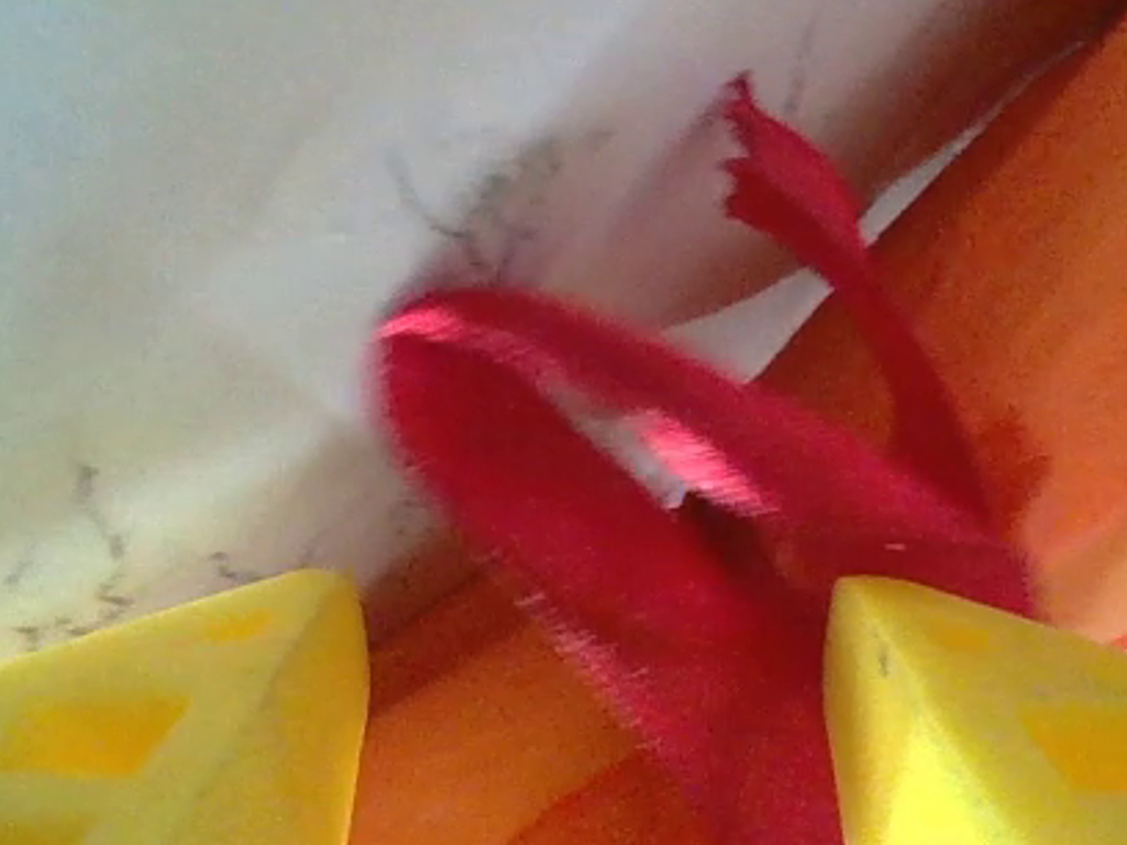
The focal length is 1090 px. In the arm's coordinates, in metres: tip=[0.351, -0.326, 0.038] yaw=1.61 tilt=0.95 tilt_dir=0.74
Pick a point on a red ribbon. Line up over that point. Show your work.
Red ribbon: at (691, 608)
Going straight down, the gripper lands at: (598, 630)
Offset right in the image ≈ 0.007 m
Offset up in the image ≈ 0.005 m
Image right, in the arm's axes = (cos(yaw), sin(yaw)) = (cos(1.61), sin(1.61)) = (-0.039, 0.999)
Image up, in the arm's axes = (-sin(yaw), cos(yaw)) = (-0.999, -0.039)
Move = offset right · image right + offset up · image up = 0.007 · (-0.039, 0.999) + 0.005 · (-0.999, -0.039) = (-0.005, 0.007) m
Target = tip + move = (0.351, -0.326) + (-0.005, 0.007) = (0.346, -0.319) m
Distance to move = √((-0.005)² + 0.007²) = 0.009 m
Already lined up (within 0.02 m)? 0.009 < 0.02, so yes
